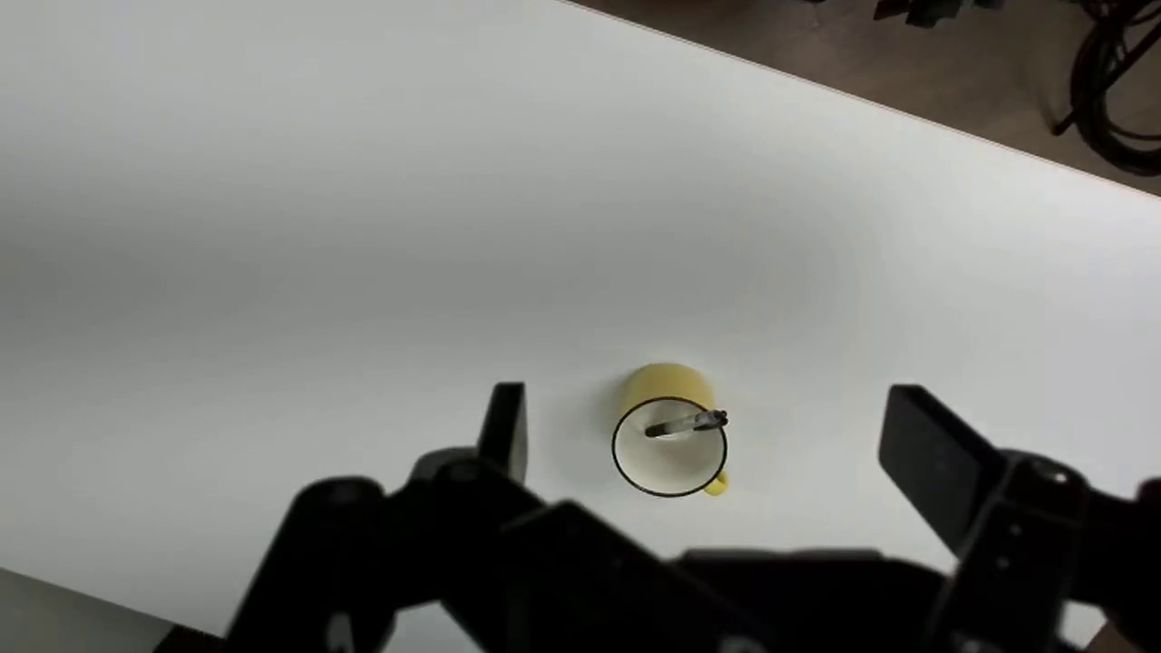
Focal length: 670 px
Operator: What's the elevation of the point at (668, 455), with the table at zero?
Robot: Measured up from the table, the point at (668, 455) is at 1.6 inches.
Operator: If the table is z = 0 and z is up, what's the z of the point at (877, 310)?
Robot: Measured up from the table, the point at (877, 310) is at 0.0 inches.
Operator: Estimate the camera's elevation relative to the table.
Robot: The lens's height over the table is 22.4 inches.
